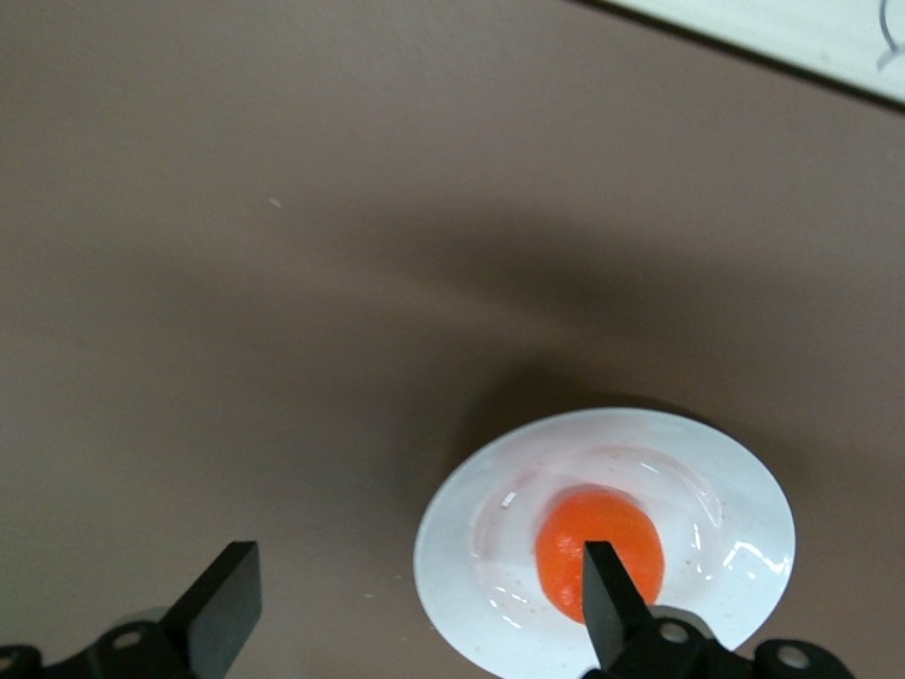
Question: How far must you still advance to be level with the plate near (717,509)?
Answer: 170 millimeters

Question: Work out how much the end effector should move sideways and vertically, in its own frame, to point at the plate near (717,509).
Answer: right 172 millimeters; down 55 millimeters

